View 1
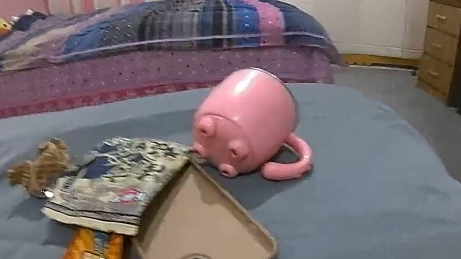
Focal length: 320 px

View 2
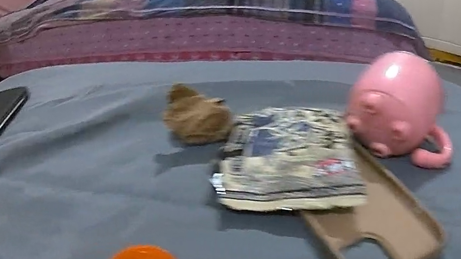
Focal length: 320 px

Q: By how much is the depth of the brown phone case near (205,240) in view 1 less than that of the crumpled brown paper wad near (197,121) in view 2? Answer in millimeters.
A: 34 mm
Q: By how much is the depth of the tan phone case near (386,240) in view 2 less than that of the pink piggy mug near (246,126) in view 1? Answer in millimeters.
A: 64 mm
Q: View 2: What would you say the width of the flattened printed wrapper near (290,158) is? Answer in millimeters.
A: 90 mm
